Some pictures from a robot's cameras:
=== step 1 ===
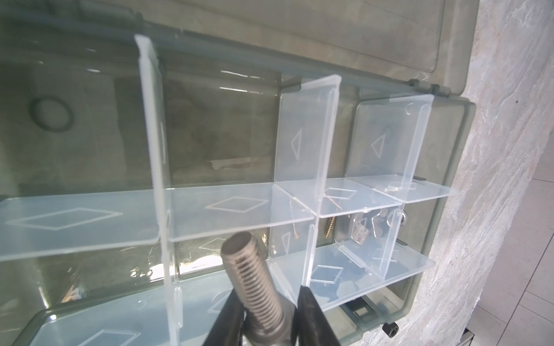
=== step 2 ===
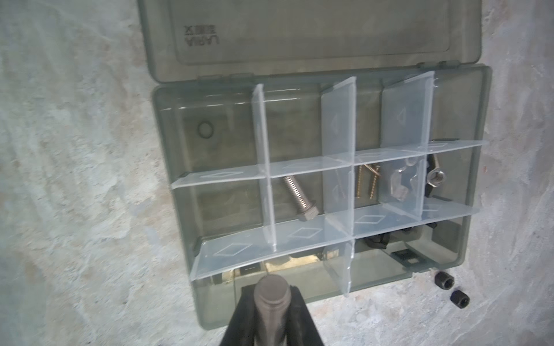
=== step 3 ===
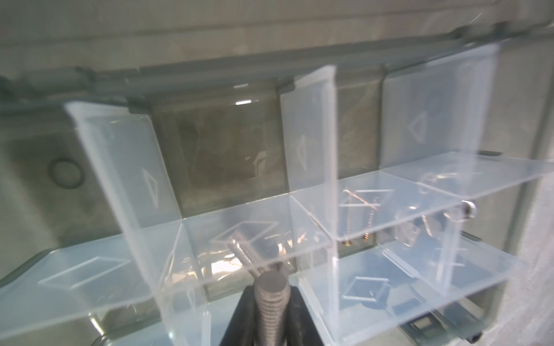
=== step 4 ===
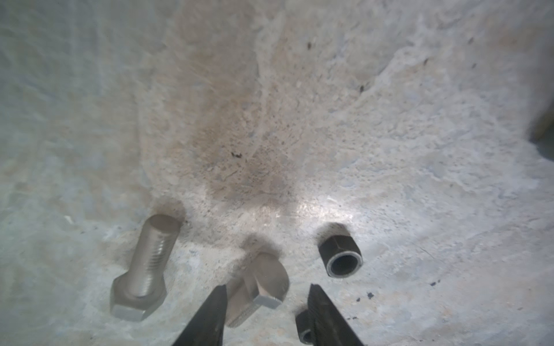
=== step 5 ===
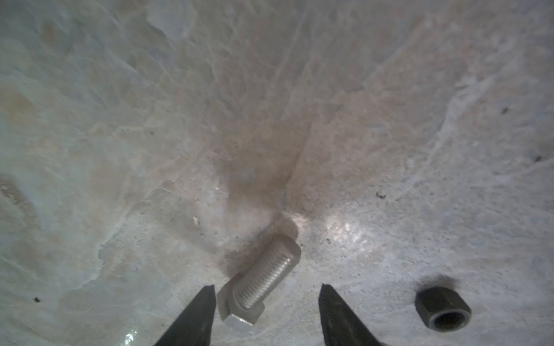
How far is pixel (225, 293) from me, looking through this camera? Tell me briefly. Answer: It's about 0.101 metres away.
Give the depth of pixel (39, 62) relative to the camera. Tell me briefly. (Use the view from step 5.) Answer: It's 0.073 metres away.
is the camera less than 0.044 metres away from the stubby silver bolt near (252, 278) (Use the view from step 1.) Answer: no
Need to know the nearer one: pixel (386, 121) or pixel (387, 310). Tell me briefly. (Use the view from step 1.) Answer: Going with pixel (386, 121).
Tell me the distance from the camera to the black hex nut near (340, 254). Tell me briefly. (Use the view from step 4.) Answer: I'd say 0.103 metres.
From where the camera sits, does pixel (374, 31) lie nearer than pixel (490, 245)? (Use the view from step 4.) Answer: yes
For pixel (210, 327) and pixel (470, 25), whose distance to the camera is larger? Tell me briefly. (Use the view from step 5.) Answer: Pixel (210, 327) is the more distant one.
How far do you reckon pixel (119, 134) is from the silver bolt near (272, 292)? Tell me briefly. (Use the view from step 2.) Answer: It's about 0.188 metres.
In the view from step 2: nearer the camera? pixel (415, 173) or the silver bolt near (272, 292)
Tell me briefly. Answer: The silver bolt near (272, 292) is closer to the camera.
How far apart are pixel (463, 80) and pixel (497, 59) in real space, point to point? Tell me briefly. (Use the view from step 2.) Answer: About 0.096 metres, straight-line.
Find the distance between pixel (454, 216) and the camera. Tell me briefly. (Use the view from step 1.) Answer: 0.299 metres from the camera.
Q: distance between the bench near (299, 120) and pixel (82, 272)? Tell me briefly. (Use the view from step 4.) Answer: About 0.144 metres apart.
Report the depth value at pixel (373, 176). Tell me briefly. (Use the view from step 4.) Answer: 0.097 metres, roughly.
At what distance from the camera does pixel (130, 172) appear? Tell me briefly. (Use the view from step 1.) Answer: Approximately 0.111 metres.
